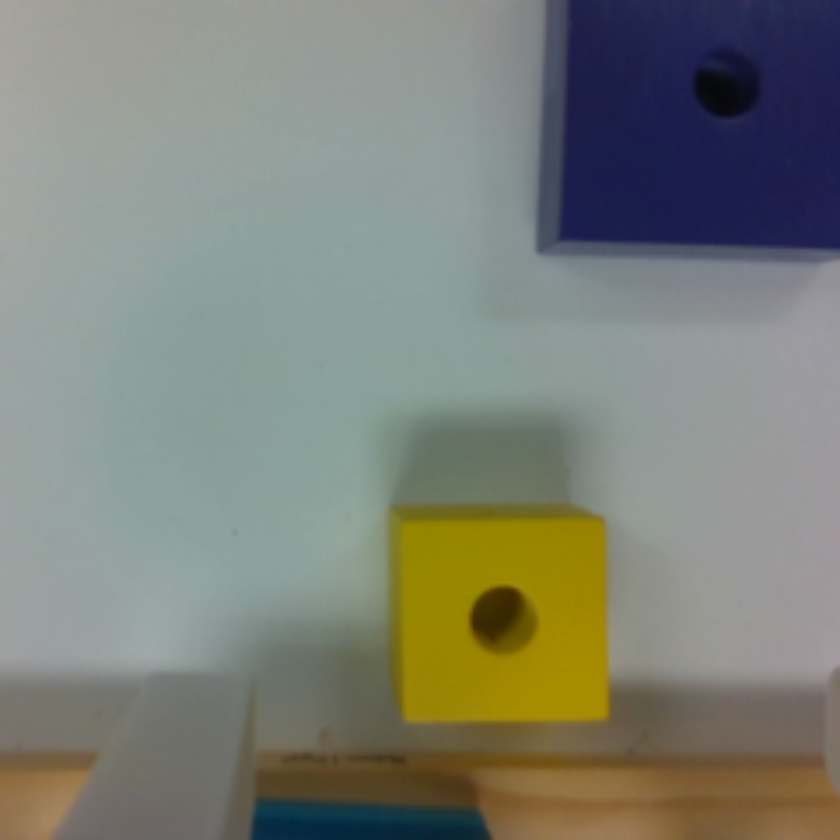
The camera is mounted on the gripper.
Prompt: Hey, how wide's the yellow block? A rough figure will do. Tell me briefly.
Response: The real-world width of the yellow block is close to 5cm.

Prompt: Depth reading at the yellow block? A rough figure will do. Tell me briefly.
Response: The yellow block is at a depth of 26cm.

